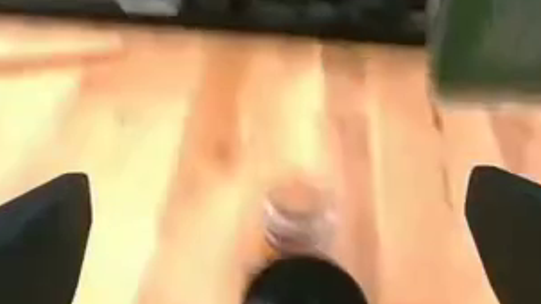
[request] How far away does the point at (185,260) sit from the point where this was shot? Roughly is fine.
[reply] 35 centimetres.
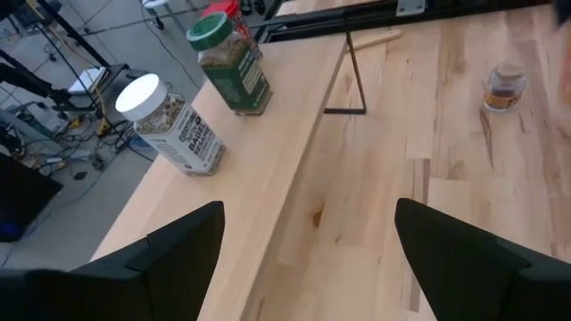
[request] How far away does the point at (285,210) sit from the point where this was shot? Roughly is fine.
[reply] 26 centimetres.
